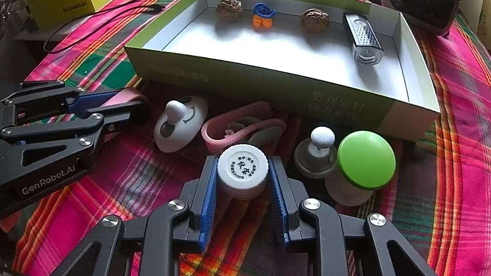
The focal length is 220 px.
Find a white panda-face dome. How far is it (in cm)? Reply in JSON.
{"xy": [181, 126], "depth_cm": 12.7}
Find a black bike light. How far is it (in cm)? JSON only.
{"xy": [364, 38], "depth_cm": 16.4}
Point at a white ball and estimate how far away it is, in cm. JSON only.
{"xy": [322, 137], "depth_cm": 10.4}
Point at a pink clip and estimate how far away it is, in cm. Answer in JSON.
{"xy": [239, 125], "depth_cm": 13.2}
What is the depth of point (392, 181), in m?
0.110
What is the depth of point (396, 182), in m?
0.109
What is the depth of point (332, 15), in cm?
21.6
